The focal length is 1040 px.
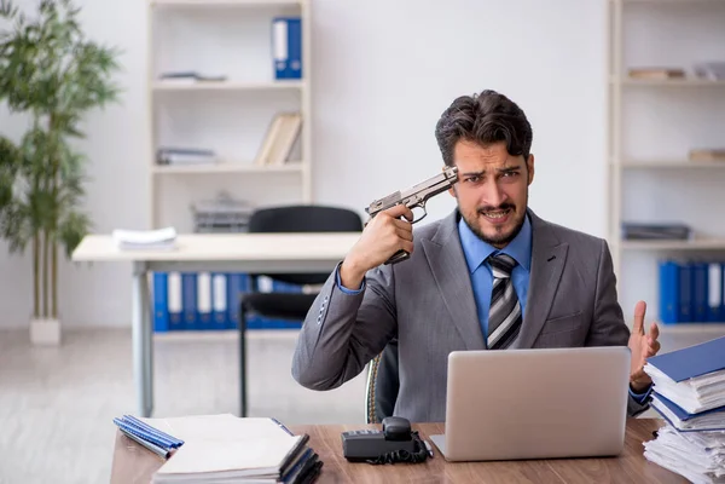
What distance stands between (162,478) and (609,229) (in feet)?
15.5

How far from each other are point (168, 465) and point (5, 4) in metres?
4.56

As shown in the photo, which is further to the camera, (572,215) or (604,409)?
(572,215)

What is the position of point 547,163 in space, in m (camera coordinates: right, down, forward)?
(1.07, -0.45, 6.00)

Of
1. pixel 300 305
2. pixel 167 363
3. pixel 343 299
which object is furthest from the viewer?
pixel 167 363

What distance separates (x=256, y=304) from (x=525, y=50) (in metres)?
2.58

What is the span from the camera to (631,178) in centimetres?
603

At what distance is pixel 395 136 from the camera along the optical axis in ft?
19.5

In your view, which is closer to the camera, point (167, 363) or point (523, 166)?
point (523, 166)

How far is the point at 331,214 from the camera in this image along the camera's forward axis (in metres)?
4.53

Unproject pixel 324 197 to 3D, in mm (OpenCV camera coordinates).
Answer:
(-217, -251, 5953)

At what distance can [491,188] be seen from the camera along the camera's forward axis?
210 centimetres

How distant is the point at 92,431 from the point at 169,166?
197 centimetres

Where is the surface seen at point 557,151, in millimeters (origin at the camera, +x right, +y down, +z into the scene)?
(1118, -516, 5984)

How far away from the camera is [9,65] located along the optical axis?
5176 mm

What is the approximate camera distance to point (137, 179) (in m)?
5.88

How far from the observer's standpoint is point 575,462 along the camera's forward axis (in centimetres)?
170

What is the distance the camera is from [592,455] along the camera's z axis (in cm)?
172

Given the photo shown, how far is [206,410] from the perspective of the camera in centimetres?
431

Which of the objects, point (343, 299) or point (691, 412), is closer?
point (691, 412)

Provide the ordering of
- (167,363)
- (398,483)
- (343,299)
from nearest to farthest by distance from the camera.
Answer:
(398,483) → (343,299) → (167,363)

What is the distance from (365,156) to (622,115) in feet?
4.92

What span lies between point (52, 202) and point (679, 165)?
3345 mm
